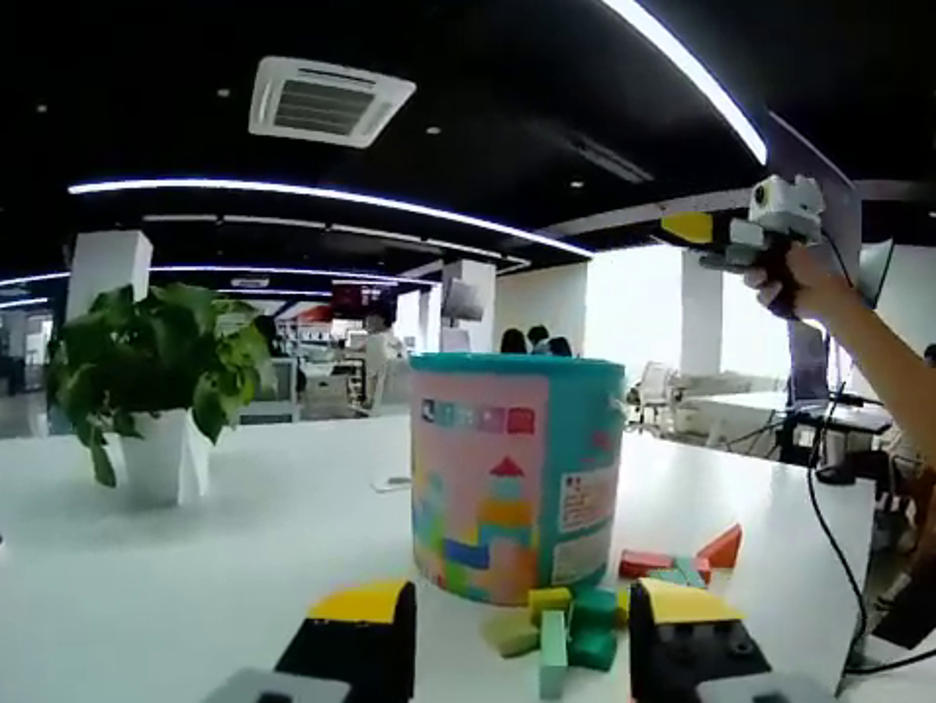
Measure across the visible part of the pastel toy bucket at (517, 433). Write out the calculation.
Physical size: about 16.9 cm
Opposite edges: (414, 478), (615, 478)
Size in the image = 615 - 414 = 201 px
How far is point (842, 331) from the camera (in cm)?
31.4
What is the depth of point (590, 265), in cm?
594.6
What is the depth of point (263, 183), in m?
2.98
